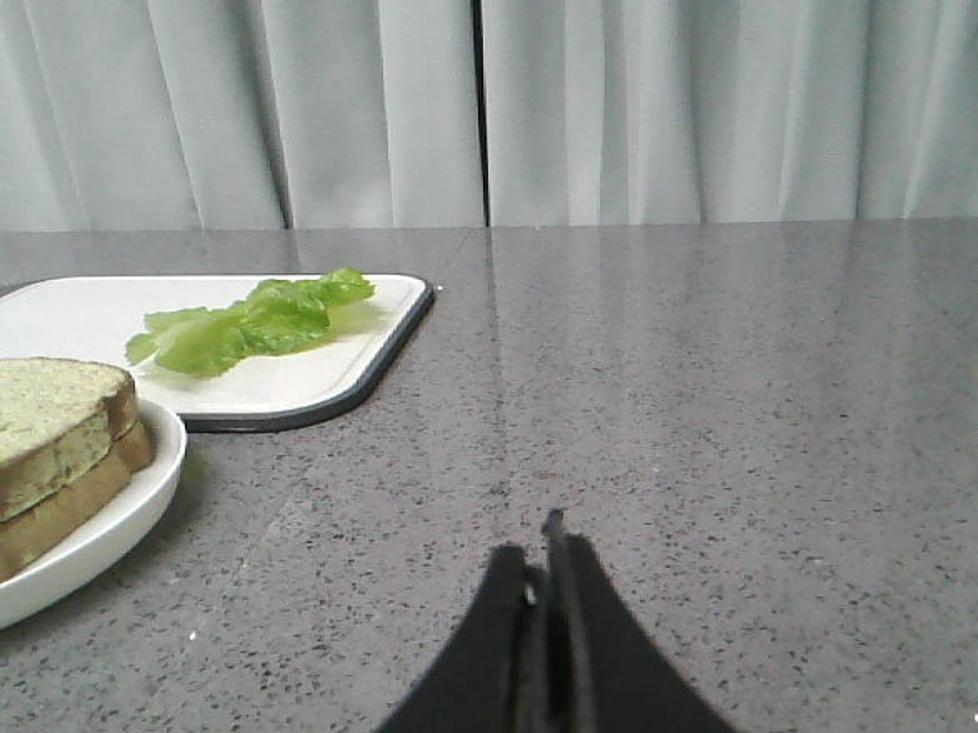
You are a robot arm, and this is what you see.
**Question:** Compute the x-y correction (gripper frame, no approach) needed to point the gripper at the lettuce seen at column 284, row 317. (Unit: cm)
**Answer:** left by 14.6, then down by 6.1

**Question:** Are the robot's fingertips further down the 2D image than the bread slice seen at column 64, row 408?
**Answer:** yes

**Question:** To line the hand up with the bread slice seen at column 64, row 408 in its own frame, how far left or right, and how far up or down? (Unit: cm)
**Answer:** left by 18.6, then down by 5.3

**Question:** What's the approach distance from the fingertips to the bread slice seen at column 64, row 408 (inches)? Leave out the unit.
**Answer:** 7.9

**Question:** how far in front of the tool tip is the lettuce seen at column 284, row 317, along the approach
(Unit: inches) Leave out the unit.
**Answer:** 14.0

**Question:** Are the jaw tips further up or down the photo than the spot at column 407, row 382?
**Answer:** down

